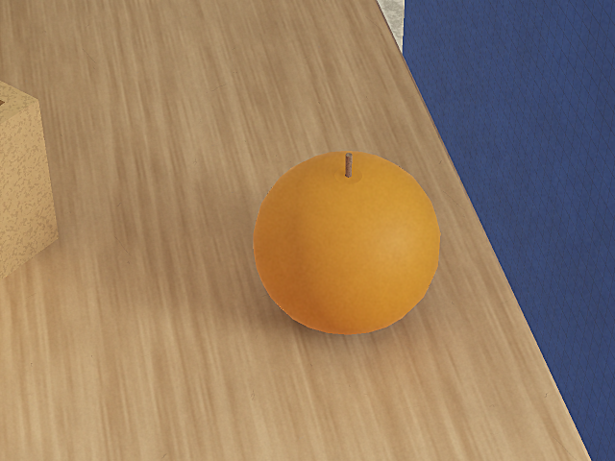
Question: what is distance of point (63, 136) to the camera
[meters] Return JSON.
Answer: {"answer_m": 0.698}

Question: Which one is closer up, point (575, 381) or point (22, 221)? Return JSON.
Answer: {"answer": "point (22, 221)"}

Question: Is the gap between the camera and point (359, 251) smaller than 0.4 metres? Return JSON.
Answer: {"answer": false}

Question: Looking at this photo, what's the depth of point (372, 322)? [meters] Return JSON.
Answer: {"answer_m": 0.568}

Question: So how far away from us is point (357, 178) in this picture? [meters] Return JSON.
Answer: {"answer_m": 0.563}

